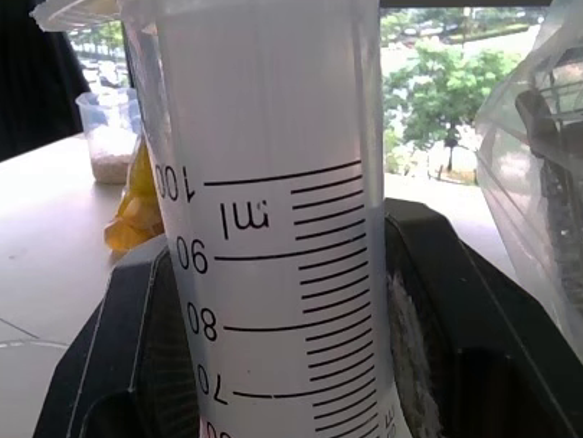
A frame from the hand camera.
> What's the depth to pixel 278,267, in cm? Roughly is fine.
8 centimetres or so.
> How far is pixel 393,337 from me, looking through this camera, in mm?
It's about 91 millimetres away.
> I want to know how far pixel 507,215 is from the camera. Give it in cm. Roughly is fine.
About 31 centimetres from the camera.
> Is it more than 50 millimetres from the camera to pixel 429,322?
Yes.
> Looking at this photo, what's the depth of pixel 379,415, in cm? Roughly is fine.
I'd estimate 9 centimetres.
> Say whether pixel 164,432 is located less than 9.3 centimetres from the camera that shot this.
Yes.
